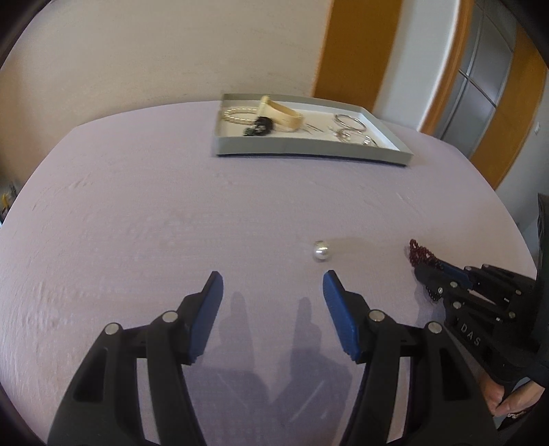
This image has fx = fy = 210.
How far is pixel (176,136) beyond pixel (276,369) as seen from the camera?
about 156 mm

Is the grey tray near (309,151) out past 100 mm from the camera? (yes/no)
yes

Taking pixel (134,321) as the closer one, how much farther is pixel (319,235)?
about 68 mm

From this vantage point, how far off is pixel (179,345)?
about 61 mm

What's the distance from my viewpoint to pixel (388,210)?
about 215 mm

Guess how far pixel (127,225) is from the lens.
about 162 mm

